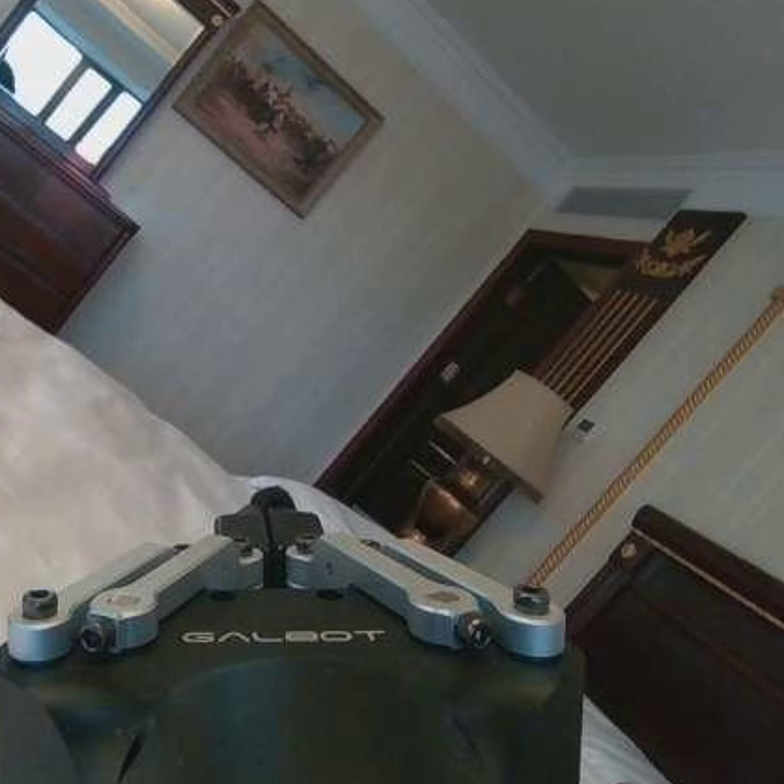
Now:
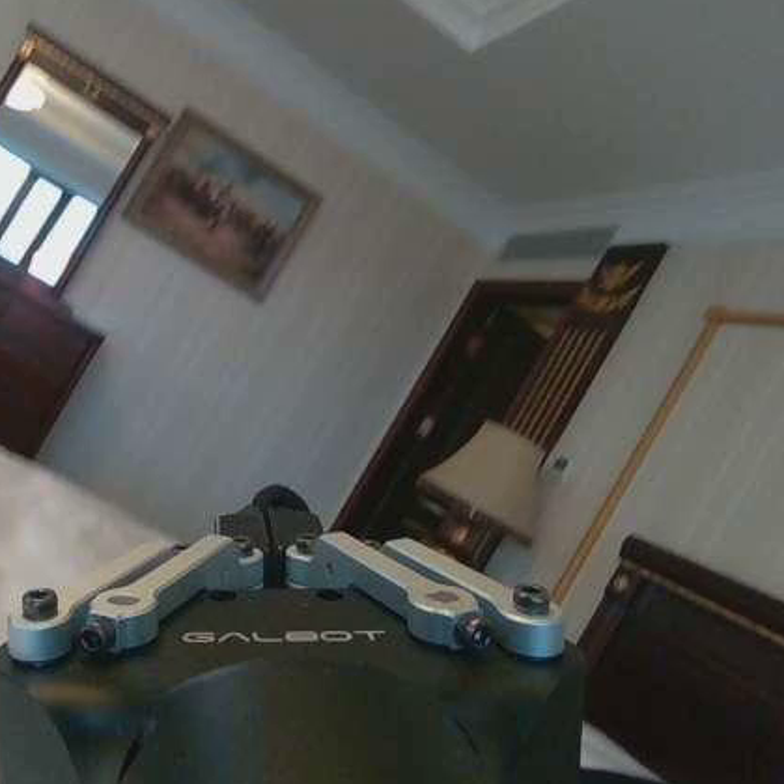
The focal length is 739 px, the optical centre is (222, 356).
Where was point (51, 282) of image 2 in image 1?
[91, 164]
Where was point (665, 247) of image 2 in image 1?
[742, 217]
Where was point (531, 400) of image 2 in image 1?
[567, 356]
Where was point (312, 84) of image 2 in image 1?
out of view
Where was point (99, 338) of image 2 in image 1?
[133, 229]
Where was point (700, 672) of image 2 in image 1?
[695, 648]
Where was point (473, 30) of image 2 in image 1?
out of view
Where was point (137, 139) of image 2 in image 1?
[198, 28]
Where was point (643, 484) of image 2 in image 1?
[669, 456]
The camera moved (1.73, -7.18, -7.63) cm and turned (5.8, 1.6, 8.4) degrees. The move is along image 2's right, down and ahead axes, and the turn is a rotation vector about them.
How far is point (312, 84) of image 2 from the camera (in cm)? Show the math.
Same point in image 1: out of view, so can't triangulate
Estimated depth: about 349.1 cm
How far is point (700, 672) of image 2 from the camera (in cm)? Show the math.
Same point in image 1: (695, 648)
Lens distortion: small
With the camera's turn undone = (695, 648) rotated by (-5.8, -1.6, -8.4) degrees = (729, 658)
Disparity in x = 729 - 700 = 29 px
Pixels from centre = 729 - 222 = 507 px
Depth = (focal length * move right - pixels from centre * move ahead) / disparity = (739 * 1.73 - 507 * (-7.63)) / 29 = (1278.47 - (-3868.41)) / 29 = 5146.88 / 29 = 177.5 cm
